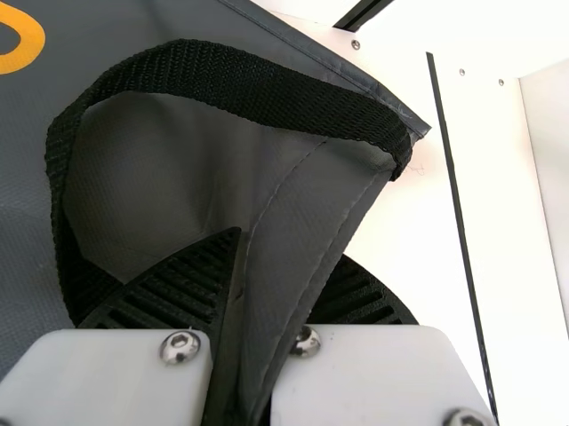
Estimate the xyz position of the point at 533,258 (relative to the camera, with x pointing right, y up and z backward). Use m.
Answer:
(0.465, -0.096, -0.639)

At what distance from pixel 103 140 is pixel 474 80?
62.6 centimetres

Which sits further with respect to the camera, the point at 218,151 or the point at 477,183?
the point at 477,183

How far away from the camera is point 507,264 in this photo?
0.59 m

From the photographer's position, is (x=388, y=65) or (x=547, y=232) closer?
(x=388, y=65)

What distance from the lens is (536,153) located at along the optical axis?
70.2cm

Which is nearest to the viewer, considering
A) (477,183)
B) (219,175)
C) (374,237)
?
(219,175)

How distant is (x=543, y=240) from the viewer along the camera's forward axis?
671 mm

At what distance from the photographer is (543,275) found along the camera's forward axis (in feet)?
2.13

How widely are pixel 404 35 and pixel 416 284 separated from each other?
355 mm

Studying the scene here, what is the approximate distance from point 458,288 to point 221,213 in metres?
0.40

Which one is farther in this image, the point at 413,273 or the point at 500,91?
the point at 500,91

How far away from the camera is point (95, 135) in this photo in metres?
0.25

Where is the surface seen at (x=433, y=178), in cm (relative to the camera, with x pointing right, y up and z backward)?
(22.2, 4.3, -51.5)

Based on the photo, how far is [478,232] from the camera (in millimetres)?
557

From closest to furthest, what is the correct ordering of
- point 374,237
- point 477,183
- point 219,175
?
point 219,175
point 374,237
point 477,183

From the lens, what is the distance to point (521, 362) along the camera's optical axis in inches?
22.22

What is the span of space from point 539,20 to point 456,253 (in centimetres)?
36.4

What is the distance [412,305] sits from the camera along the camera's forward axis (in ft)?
1.48

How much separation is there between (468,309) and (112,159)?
515 millimetres

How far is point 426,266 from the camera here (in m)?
0.48

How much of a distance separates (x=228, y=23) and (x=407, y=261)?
1.166 feet

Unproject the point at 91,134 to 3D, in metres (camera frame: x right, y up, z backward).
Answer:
(-0.139, 0.053, -0.248)
